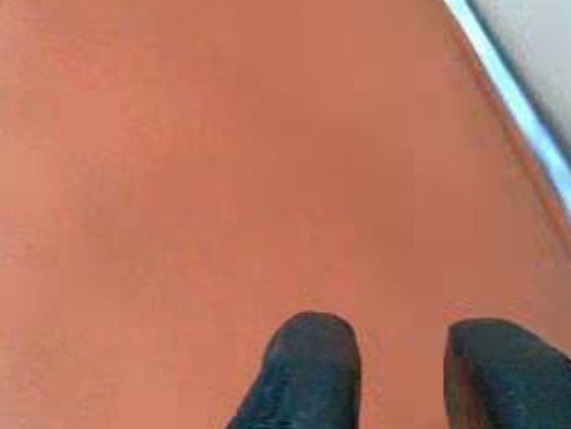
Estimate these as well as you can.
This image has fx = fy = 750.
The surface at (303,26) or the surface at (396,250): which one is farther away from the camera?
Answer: The surface at (303,26)
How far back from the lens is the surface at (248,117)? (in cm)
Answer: Approximately 25.6 centimetres
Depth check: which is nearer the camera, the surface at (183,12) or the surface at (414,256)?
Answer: The surface at (414,256)
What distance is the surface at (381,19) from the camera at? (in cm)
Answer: Approximately 26.3 centimetres
